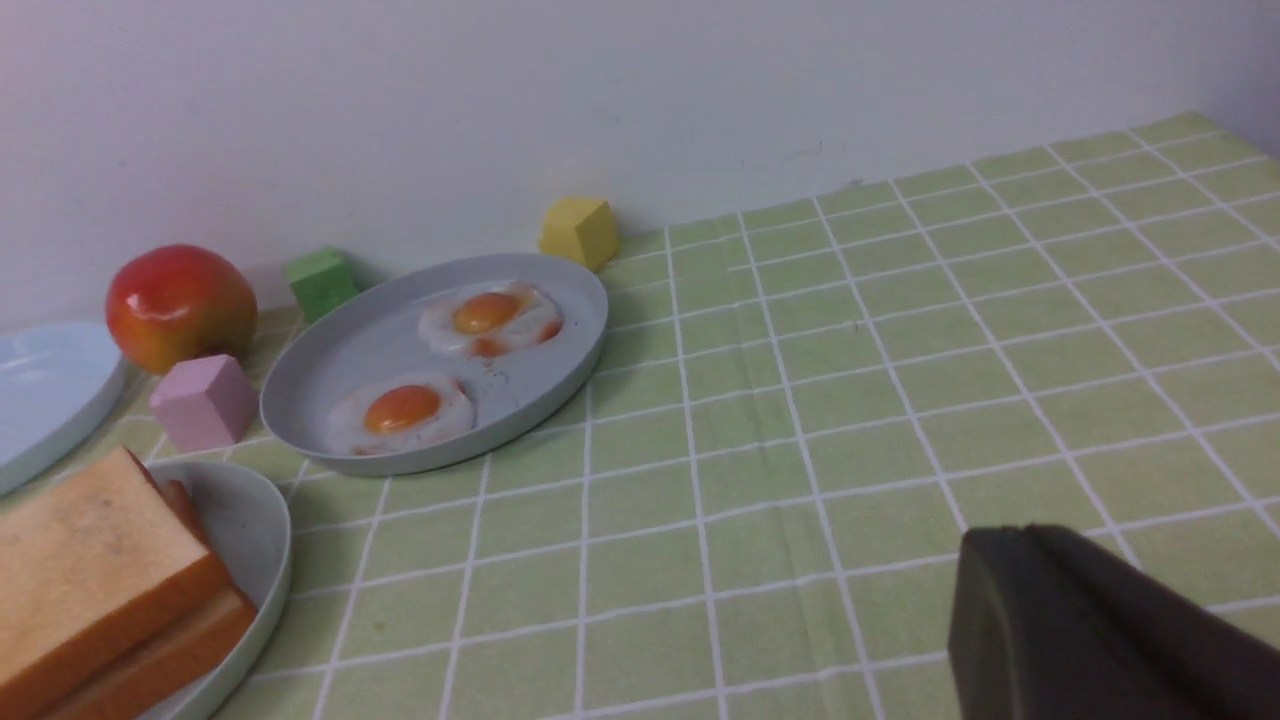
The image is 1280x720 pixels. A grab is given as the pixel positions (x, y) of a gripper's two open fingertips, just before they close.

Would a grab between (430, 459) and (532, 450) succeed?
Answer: No

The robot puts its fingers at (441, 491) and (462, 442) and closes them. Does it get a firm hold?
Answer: Yes

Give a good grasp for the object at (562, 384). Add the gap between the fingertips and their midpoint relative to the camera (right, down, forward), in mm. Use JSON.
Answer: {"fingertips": [[462, 428], [482, 492]], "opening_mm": 53, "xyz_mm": [-87, 38, 418]}

